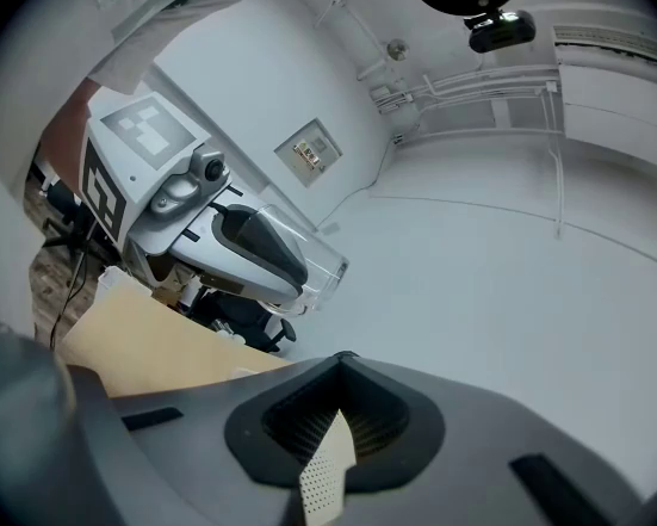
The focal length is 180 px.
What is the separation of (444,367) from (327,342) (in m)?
0.661

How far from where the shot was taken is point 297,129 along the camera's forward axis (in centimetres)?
138.7

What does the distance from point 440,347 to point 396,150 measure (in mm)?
2166

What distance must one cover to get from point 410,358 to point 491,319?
39.4cm

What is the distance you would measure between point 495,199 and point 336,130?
4.845ft

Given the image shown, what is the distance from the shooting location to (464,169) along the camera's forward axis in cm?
112.5

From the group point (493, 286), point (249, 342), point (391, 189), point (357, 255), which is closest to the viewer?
point (493, 286)

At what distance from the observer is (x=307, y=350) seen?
3.591ft

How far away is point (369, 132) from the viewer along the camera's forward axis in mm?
1690

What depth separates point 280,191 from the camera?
5.034ft

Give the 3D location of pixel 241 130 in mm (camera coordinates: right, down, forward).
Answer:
(-694, -1055, 1190)

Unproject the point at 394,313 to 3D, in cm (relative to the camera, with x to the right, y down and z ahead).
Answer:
(34.5, 26.3, 89.0)

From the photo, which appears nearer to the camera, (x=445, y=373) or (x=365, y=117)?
(x=445, y=373)

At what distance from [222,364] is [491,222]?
1.343 meters

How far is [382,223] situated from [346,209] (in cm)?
54.0

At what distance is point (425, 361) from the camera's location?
0.652 metres

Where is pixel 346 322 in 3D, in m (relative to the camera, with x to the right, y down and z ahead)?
(0.107, 0.358, 1.041)

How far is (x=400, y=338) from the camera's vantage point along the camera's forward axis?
78.9cm

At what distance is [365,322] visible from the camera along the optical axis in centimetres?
96.3

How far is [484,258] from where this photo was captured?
725mm

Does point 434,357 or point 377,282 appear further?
point 377,282

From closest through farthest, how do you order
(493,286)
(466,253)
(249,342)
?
(493,286)
(466,253)
(249,342)

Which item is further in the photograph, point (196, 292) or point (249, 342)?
point (196, 292)
